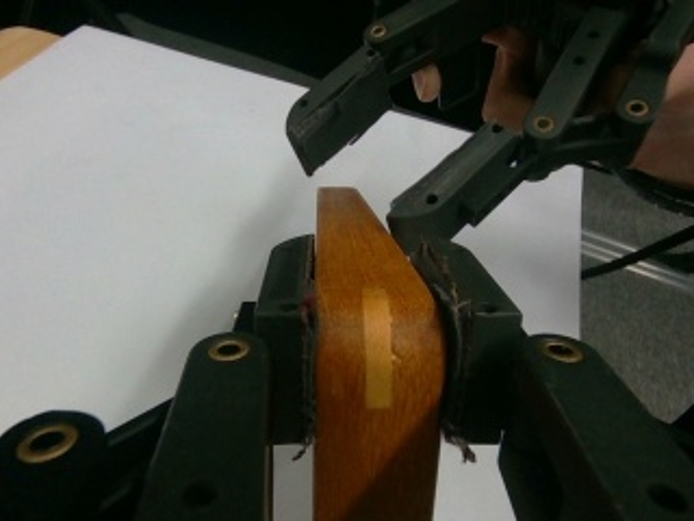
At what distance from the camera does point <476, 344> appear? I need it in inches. 2.9 in.
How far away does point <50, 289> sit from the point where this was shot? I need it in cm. 27.8 cm.
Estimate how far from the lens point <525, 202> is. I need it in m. 0.388 m.
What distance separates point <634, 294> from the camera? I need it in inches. 46.8 in.
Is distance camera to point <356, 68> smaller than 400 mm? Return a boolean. True
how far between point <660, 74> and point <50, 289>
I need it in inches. 12.3 in.
